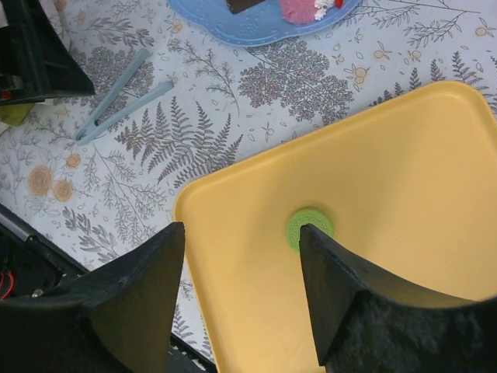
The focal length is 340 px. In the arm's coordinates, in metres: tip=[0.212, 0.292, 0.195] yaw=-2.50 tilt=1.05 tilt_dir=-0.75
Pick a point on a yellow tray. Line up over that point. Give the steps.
Yellow tray: pixel (408, 171)
Going straight down, the gripper lands at: (300, 236)
Offset right in the picture ≈ 0.099 m
Offset up in the picture ≈ 0.058 m
Picture right, in the arm's axes = (cos(yaw), sin(yaw)) = (cos(-2.50), sin(-2.50)) = (-0.801, -0.598)
Picture up, in the arm's axes = (-sin(yaw), cos(yaw)) = (0.598, -0.801)
Move = offset right * picture right + offset up * picture up = 0.099 * (-0.801, -0.598) + 0.058 * (0.598, -0.801) = (-0.045, -0.106) m
New position = tip + move = (0.212, 0.292) + (-0.045, -0.106) = (0.167, 0.186) m
Length of the move = sqrt((-0.045)^2 + (-0.106)^2) = 0.115 m
Lined up before the move (within 0.02 m)? 0.115 >= 0.02, so no
